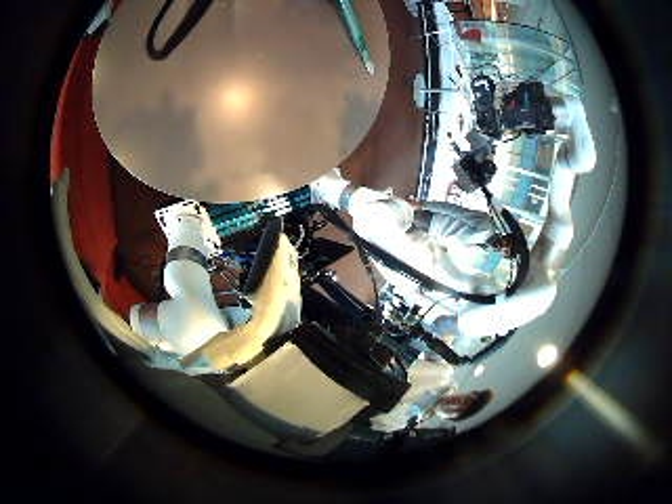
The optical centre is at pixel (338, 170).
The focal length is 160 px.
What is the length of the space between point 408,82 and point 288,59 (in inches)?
94.29

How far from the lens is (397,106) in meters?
2.023

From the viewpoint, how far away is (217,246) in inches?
13.66

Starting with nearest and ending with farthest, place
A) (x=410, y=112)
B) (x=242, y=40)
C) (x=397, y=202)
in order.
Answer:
1. (x=242, y=40)
2. (x=397, y=202)
3. (x=410, y=112)

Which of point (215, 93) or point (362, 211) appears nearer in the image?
point (215, 93)

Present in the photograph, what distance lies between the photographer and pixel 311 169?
0.428 m

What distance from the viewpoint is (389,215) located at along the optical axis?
0.355m

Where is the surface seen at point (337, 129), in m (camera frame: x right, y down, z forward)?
(-0.005, -0.121, 0.452)

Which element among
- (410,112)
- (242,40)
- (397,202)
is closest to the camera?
(242,40)

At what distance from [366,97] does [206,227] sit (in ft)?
1.993

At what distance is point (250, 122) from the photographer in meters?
0.299

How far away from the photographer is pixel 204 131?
24.2cm

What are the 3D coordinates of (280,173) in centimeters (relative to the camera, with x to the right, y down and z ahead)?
(-14.0, 0.5, 37.1)

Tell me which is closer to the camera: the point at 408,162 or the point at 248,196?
the point at 248,196

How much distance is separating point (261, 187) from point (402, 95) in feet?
7.568

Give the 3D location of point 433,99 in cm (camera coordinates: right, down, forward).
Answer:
(180.3, -135.3, 257.6)

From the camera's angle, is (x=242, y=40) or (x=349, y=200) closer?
(x=242, y=40)

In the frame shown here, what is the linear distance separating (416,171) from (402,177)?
25.35 inches

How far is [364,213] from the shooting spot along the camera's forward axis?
14.79 inches

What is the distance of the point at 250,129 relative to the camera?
30.3 cm

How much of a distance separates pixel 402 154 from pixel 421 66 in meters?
1.680

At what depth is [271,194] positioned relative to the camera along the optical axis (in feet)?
1.209

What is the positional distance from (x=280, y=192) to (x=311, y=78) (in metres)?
0.296
